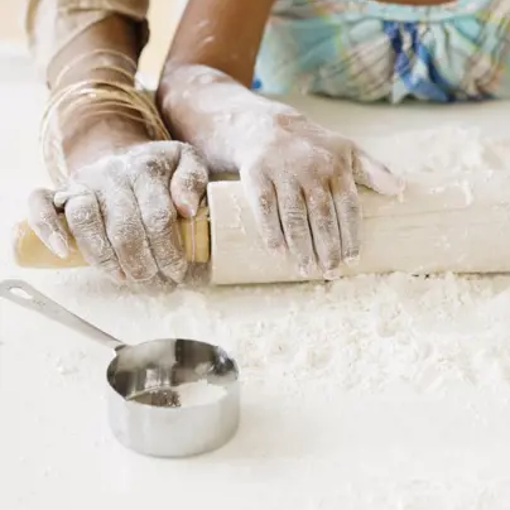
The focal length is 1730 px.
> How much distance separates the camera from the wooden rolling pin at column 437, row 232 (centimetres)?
104.0 centimetres or so.
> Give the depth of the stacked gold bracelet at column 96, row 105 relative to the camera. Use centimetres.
The camera is 114.0 centimetres from the stacked gold bracelet at column 96, row 105.
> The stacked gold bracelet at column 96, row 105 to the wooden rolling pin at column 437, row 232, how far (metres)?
It's about 0.258 metres.
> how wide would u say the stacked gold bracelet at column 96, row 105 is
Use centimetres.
I'd put it at 7.3 centimetres.
